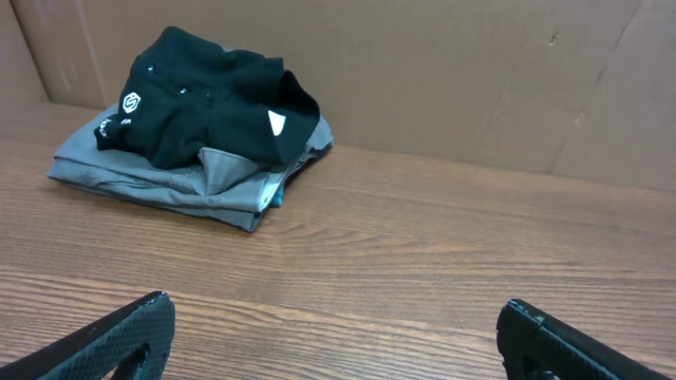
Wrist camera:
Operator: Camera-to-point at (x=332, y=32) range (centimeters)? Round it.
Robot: 51 cm, roughly.
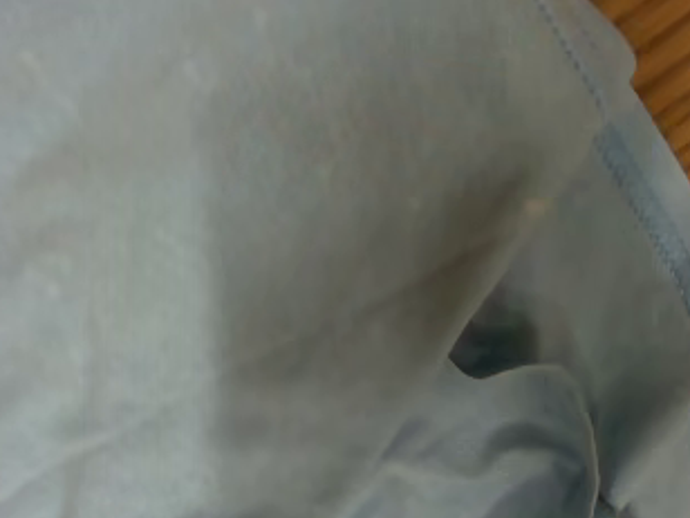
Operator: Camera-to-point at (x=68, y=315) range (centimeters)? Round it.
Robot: 21 cm, roughly.
